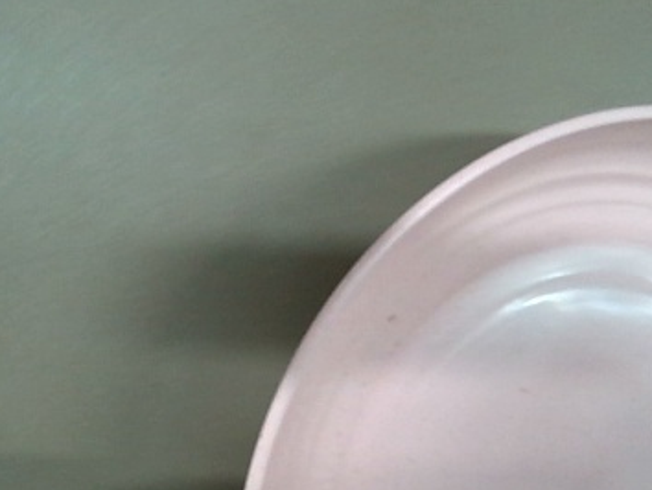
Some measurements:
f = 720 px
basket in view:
N
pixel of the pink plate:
(582, 454)
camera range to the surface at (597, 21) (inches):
7.9
